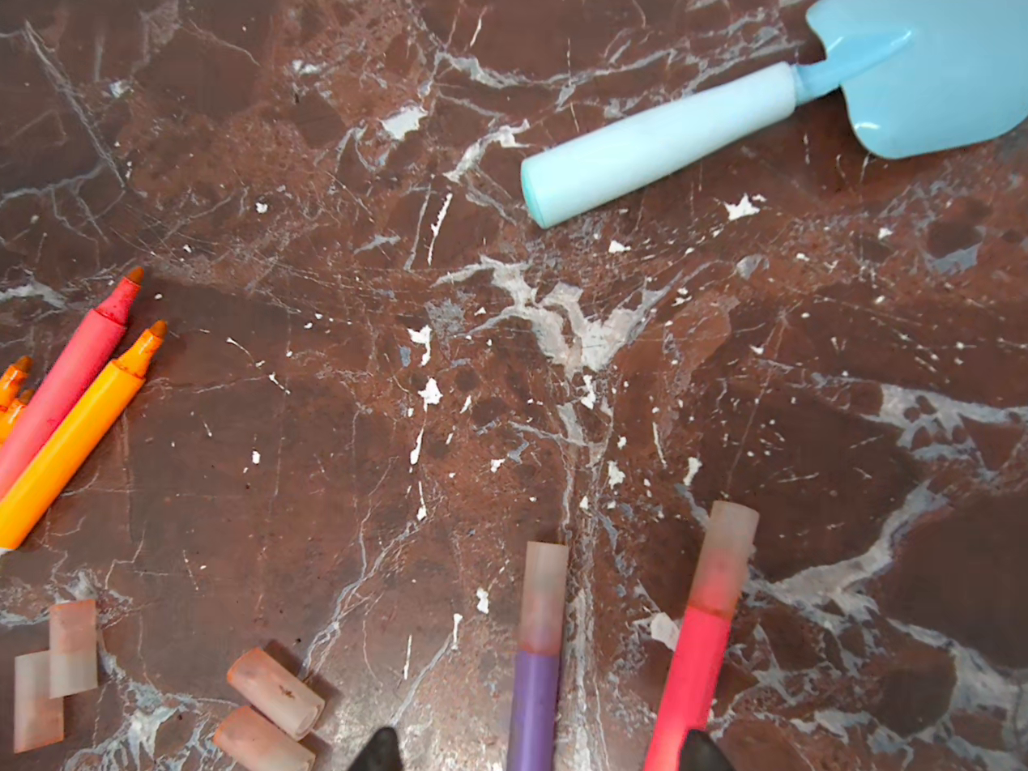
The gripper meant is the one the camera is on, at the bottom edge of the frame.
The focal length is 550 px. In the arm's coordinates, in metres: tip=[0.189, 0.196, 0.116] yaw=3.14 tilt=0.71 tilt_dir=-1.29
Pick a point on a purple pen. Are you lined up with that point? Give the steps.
Purple pen: at (527, 733)
Where the gripper would land if lowered vertically: (596, 655)
Gap right in the image ≈ -0.023 m
Gap up in the image ≈ -0.023 m
Image right, in the arm's axes = (cos(yaw), sin(yaw)) = (cos(3.14), sin(3.14)) = (-1.000, 0.002)
Image up, in the arm's axes = (-sin(yaw), cos(yaw)) = (-0.002, -1.000)
Move = gap right * image right + gap up * image up = -0.023 * (-1.000, 0.002) + (-0.023) * (-0.002, -1.000) = (0.023, 0.023) m
New position = tip + move = (0.189, 0.196) + (0.023, 0.023) = (0.212, 0.219) m
Distance to move = sqrt(0.023^2 + 0.023^2) = 0.033 m
Lined up (within 0.02 m)? 0.033 >= 0.02, so no
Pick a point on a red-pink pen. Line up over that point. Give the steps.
Red-pink pen: at (680, 700)
Where the gripper would land if lowered vertically: (596, 655)
Gap right in the image ≈ 0.028 m
Gap up in the image ≈ -0.011 m
Image right, in the arm's axes = (cos(yaw), sin(yaw)) = (cos(3.14), sin(3.14)) = (-1.000, 0.002)
Image up, in the arm's axes = (-sin(yaw), cos(yaw)) = (-0.002, -1.000)
Move = gap right * image right + gap up * image up = 0.028 * (-1.000, 0.002) + (-0.011) * (-0.002, -1.000) = (-0.028, 0.011) m
New position = tip + move = (0.189, 0.196) + (-0.028, 0.011) = (0.161, 0.207) m
Distance to move = sqrt((-0.028)^2 + 0.011^2) = 0.030 m
Lined up to begin with (within 0.02 m)? 0.030 >= 0.02, so no
